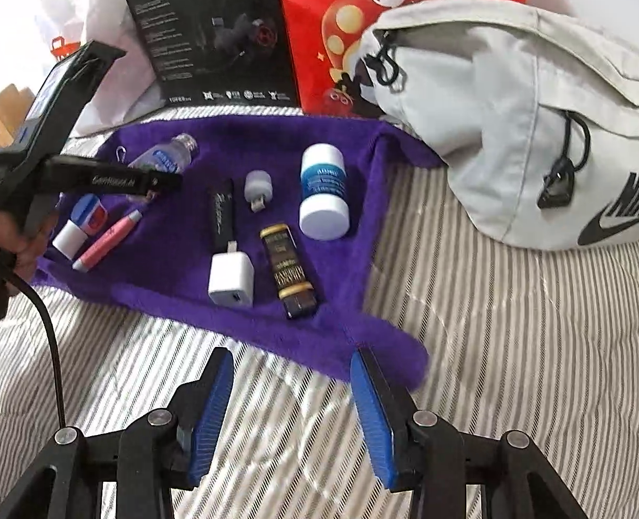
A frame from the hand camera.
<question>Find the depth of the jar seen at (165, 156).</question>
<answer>~261 millimetres</answer>
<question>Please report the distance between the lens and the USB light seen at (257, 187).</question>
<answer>~255 millimetres</answer>
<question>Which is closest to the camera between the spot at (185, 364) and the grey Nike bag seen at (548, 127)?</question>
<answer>the grey Nike bag seen at (548, 127)</answer>
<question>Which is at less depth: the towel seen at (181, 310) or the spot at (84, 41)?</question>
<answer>the towel seen at (181, 310)</answer>
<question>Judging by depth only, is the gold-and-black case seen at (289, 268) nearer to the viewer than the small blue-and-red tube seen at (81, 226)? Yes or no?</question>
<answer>yes</answer>
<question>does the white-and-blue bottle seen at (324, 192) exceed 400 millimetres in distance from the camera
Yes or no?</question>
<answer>no</answer>
